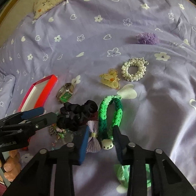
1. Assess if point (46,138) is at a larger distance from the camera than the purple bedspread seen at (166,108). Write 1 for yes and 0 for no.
1
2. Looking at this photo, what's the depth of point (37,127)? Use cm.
11cm
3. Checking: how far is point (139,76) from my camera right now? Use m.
0.17m
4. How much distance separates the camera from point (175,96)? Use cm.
11cm
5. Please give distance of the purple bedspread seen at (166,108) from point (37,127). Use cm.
19cm
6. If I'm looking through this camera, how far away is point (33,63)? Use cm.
47cm
